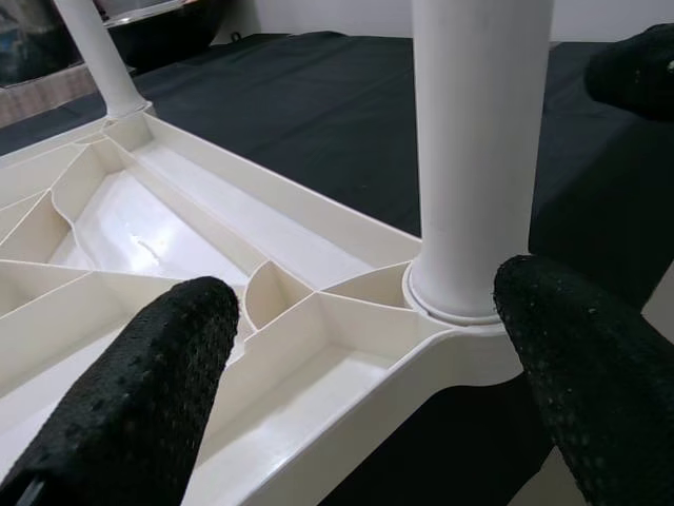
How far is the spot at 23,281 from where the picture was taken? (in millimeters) 252
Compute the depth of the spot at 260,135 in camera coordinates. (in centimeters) 45.3
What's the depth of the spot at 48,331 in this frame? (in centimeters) 22.0
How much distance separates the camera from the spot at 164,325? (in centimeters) 7.4
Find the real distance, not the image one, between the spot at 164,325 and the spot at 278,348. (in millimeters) 108
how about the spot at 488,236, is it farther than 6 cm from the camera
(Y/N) Y
